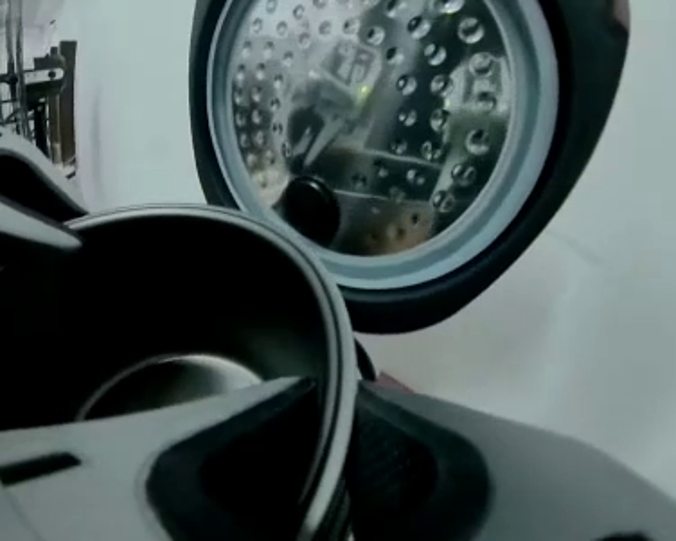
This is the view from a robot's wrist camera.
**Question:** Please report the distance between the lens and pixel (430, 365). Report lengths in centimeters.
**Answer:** 38.6cm.

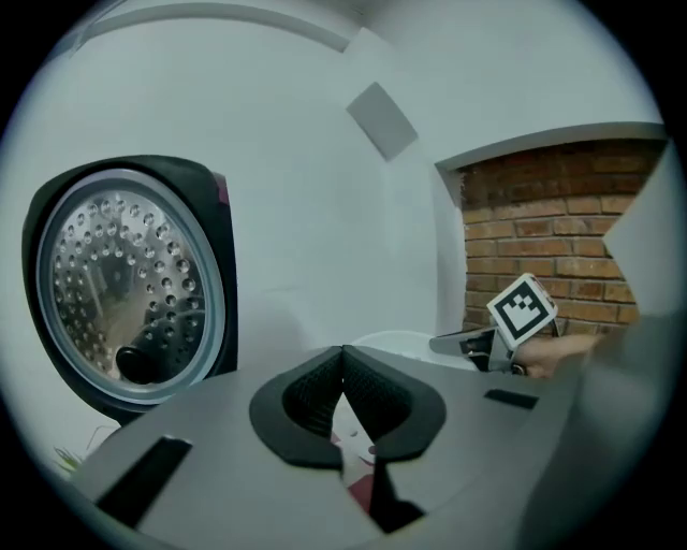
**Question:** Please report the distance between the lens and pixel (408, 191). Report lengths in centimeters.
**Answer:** 45.4cm.

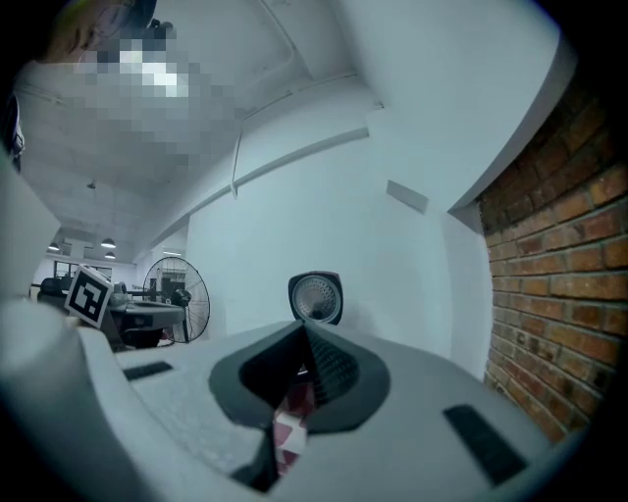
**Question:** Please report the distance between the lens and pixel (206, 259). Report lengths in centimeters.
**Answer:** 135.4cm.

